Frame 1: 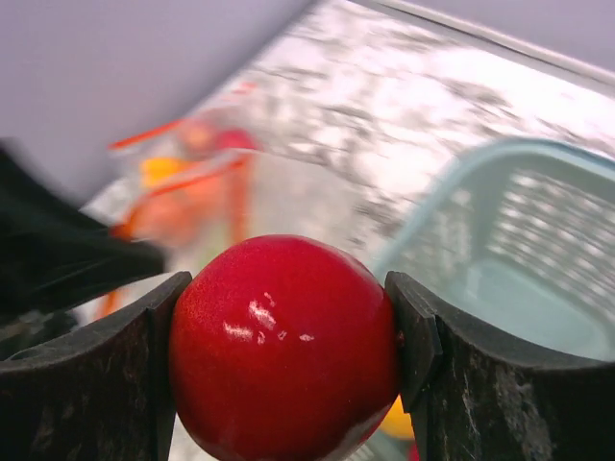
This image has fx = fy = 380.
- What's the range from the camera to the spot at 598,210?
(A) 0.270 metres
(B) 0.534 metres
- A
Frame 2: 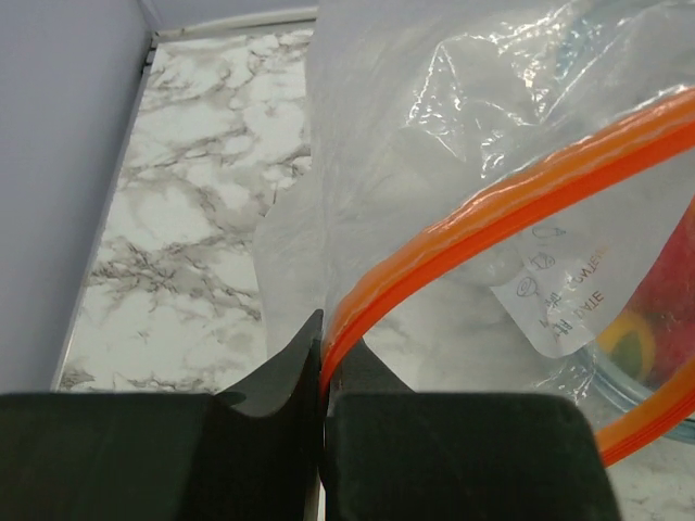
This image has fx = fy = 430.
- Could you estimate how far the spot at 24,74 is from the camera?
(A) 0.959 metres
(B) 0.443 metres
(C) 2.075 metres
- B
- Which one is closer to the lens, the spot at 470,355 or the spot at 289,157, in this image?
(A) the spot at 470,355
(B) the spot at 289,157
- A
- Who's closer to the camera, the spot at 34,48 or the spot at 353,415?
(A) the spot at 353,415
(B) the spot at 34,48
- A
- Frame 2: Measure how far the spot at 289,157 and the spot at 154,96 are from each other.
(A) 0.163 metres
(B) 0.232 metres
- B
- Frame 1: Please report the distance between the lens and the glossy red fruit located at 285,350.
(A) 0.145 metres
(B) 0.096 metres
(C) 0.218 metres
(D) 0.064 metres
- B
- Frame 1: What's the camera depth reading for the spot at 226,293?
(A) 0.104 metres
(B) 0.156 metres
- A
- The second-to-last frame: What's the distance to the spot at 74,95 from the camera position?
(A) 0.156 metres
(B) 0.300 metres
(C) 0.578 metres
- C
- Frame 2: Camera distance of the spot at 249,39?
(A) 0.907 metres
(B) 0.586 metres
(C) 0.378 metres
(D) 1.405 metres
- B
